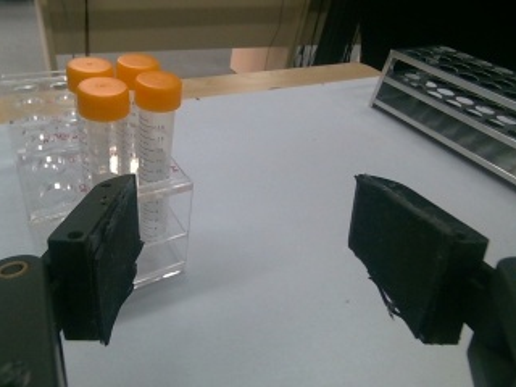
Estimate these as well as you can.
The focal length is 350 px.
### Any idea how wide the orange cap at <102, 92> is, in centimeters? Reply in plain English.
I'd put it at 2.0 centimeters.

